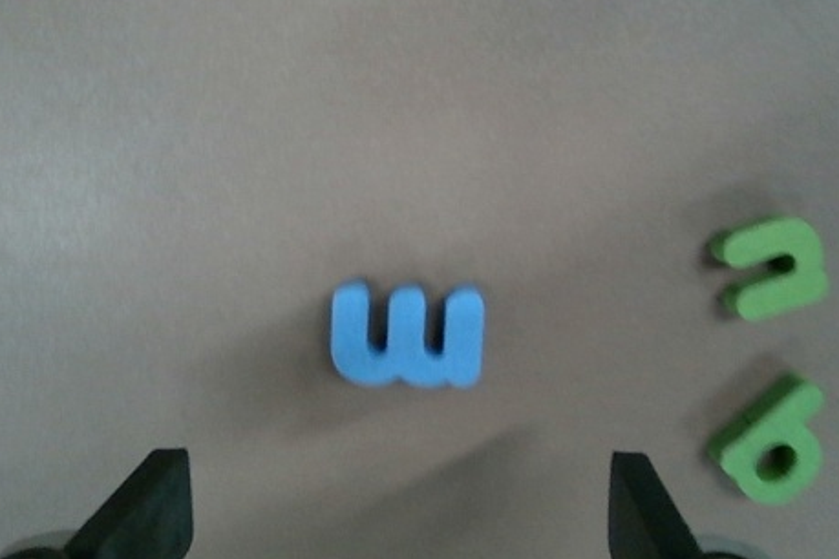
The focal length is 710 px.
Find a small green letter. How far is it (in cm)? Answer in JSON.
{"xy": [770, 450], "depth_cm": 19.0}
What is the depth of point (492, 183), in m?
0.173
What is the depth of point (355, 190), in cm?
17.1
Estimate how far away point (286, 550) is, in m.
0.187
